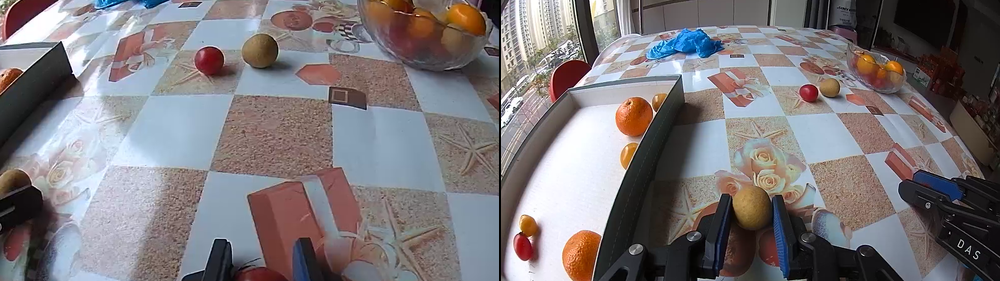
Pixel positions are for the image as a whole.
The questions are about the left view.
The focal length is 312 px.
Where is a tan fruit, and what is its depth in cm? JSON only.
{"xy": [260, 50], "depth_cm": 20.8}
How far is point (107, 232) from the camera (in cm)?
13.9
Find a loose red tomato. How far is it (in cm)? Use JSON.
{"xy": [208, 60], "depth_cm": 21.1}
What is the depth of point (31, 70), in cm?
20.1
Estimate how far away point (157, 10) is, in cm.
33.1
